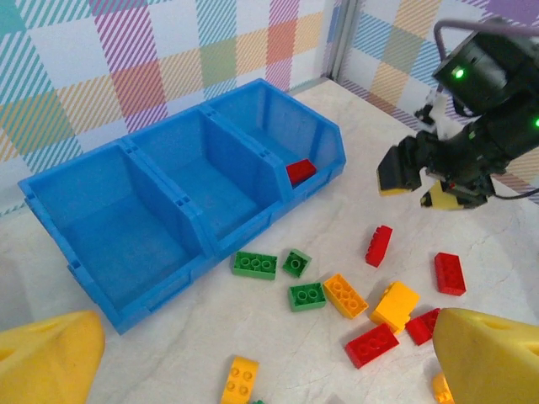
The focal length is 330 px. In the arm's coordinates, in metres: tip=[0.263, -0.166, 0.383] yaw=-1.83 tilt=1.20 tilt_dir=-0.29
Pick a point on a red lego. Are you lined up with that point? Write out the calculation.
Red lego: pixel (375, 342)
Spot straight below the gripper: below the image
Offset right in the image ≈ 0.168 m
Offset up in the image ≈ 0.119 m
Image right, in the arm's axes = (cos(yaw), sin(yaw)) = (cos(-1.83), sin(-1.83)) = (-0.256, -0.967)
Image up, in the arm's axes = (-sin(yaw), cos(yaw)) = (0.967, -0.256)
Move = offset right × image right + offset up × image up = 0.168 × (-0.256, -0.967) + 0.119 × (0.967, -0.256) = (0.072, -0.193) m
Target = tip + move = (0.263, -0.166) + (0.072, -0.193) = (0.335, -0.359) m
Distance to move = √(0.072² + (-0.193)²) = 0.206 m
Lined up (within 0.02 m)? 0.206 ≥ 0.02, so no
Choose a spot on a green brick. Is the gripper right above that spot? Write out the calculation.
Green brick: pixel (306, 296)
Spot straight below the gripper: below the image
Offset right in the image ≈ 0.082 m
Offset up in the image ≈ 0.182 m
Image right, in the arm's axes = (cos(yaw), sin(yaw)) = (cos(-1.83), sin(-1.83)) = (-0.256, -0.967)
Image up, in the arm's axes = (-sin(yaw), cos(yaw)) = (0.967, -0.256)
Move = offset right × image right + offset up × image up = 0.082 × (-0.256, -0.967) + 0.182 × (0.967, -0.256) = (0.155, -0.126) m
Target = tip + move = (0.263, -0.166) + (0.155, -0.126) = (0.418, -0.292) m
Distance to move = √(0.155² + (-0.126)²) = 0.200 m
Lined up (within 0.02 m)? 0.200 ≥ 0.02, so no
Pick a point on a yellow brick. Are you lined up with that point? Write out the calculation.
Yellow brick: pixel (341, 294)
Spot straight below the gripper: below the image
Offset right in the image ≈ 0.135 m
Offset up in the image ≈ 0.190 m
Image right, in the arm's axes = (cos(yaw), sin(yaw)) = (cos(-1.83), sin(-1.83)) = (-0.256, -0.967)
Image up, in the arm's axes = (-sin(yaw), cos(yaw)) = (0.967, -0.256)
Move = offset right × image right + offset up × image up = 0.135 × (-0.256, -0.967) + 0.190 × (0.967, -0.256) = (0.149, -0.179) m
Target = tip + move = (0.263, -0.166) + (0.149, -0.179) = (0.412, -0.345) m
Distance to move = √(0.149² + (-0.179)²) = 0.233 m
Lined up (within 0.02 m)? 0.233 ≥ 0.02, so no
